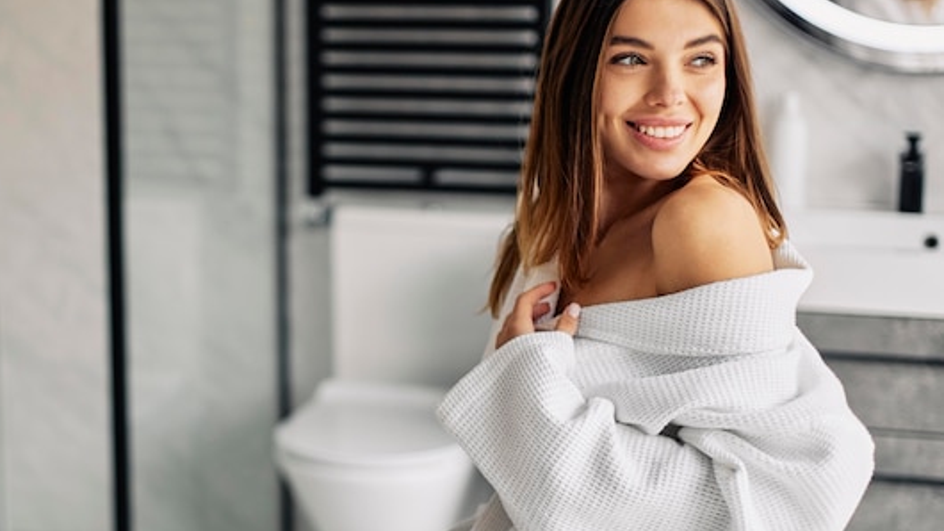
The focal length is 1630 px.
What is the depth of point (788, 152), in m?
3.51
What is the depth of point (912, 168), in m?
3.47
